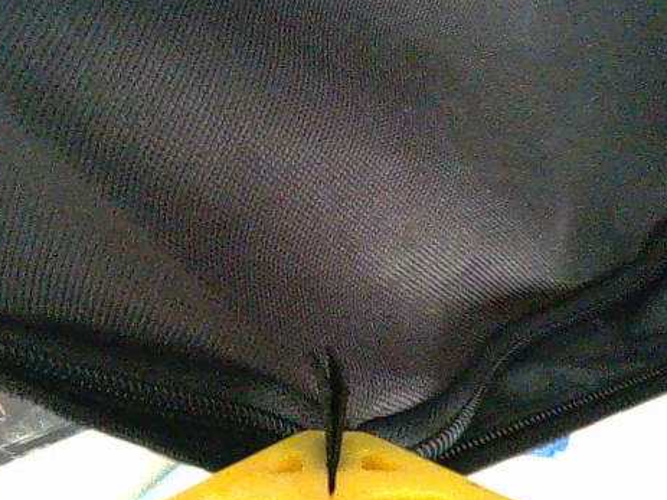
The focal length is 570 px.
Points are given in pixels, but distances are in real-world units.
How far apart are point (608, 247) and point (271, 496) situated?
0.443 ft

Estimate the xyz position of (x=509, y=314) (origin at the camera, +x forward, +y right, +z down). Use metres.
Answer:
(0.151, 0.047, 0.017)

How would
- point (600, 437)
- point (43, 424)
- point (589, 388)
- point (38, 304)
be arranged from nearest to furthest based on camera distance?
point (38, 304)
point (589, 388)
point (43, 424)
point (600, 437)

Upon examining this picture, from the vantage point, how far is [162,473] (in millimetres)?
251

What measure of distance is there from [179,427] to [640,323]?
131 millimetres

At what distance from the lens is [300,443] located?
0.283ft

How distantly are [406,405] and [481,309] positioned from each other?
0.109 ft

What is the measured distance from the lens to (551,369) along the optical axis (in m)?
0.150

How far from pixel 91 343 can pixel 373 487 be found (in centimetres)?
6.1

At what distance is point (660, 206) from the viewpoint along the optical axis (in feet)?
0.570

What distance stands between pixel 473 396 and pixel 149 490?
0.181 m

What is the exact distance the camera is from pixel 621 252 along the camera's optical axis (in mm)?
169

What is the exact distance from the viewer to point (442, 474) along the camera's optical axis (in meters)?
0.076

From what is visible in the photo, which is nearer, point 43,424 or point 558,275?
point 558,275

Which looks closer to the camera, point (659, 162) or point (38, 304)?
point (38, 304)

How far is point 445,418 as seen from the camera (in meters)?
0.128

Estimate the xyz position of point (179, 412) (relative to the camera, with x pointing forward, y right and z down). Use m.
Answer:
(0.107, -0.029, 0.031)

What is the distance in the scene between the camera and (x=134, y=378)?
0.105 meters

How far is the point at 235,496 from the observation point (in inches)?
2.82

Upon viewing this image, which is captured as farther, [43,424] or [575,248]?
[43,424]

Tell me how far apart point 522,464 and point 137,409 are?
9.51 inches

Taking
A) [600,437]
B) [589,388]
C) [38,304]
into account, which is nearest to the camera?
[38,304]

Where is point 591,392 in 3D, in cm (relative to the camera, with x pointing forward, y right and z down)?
(14.8, 6.7, 3.7)
